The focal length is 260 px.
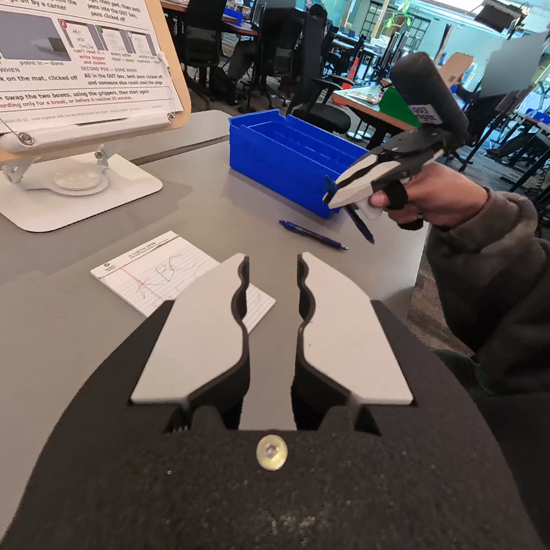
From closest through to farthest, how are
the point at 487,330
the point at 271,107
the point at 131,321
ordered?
the point at 131,321 → the point at 487,330 → the point at 271,107

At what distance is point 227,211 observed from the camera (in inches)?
19.10

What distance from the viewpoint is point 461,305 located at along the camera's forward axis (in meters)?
0.405

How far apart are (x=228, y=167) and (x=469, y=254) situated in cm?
50.4

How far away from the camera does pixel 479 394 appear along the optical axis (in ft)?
1.462

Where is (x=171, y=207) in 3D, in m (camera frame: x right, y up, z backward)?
(-0.183, 0.119, -0.448)

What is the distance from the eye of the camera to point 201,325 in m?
0.082

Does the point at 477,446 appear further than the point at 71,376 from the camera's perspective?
No

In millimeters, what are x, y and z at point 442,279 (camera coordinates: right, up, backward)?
(262, -6, -399)

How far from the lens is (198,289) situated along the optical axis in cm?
9.8

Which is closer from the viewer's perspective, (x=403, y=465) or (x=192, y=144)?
(x=403, y=465)

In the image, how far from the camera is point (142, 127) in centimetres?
34.8

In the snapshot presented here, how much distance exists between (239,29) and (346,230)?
3.477m

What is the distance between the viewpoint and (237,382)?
7.1 cm

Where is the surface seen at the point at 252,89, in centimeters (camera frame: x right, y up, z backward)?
(-30.5, 245.0, -335.8)

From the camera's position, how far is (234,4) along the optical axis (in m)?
3.171

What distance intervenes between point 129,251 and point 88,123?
159mm

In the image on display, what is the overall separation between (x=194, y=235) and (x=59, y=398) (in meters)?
0.265

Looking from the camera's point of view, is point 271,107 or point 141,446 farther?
point 271,107

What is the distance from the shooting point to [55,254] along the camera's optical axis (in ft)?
1.077

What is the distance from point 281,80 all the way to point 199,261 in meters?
5.049

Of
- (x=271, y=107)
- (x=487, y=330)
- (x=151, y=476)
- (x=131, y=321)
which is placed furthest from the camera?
(x=271, y=107)

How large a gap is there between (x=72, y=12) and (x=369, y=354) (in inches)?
18.05
